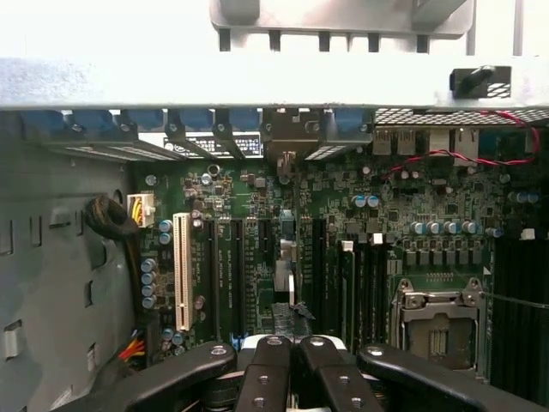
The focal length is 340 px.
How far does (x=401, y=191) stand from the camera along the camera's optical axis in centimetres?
25.2

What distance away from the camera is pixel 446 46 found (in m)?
0.270

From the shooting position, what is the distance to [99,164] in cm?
21.0

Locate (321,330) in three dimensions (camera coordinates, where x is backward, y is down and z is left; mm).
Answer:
(-259, 92, -36)

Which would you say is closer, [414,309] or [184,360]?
[184,360]

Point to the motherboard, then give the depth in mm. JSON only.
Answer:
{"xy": [256, 184], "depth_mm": 252}

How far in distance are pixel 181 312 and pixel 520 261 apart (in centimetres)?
26.2

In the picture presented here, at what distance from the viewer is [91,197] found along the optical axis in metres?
0.201

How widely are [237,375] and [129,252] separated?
7.07 inches

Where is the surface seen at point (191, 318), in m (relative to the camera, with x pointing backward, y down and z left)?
(-0.254, 0.082, 0.062)

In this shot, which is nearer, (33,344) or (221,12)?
(33,344)

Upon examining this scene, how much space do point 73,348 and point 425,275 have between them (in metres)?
0.242

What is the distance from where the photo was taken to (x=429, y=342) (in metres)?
0.263

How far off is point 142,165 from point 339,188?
0.487ft

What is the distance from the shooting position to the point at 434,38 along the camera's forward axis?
0.270 m

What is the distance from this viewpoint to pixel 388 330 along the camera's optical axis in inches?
10.30

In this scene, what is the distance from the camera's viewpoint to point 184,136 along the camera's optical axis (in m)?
0.147

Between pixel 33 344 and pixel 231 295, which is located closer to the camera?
pixel 33 344
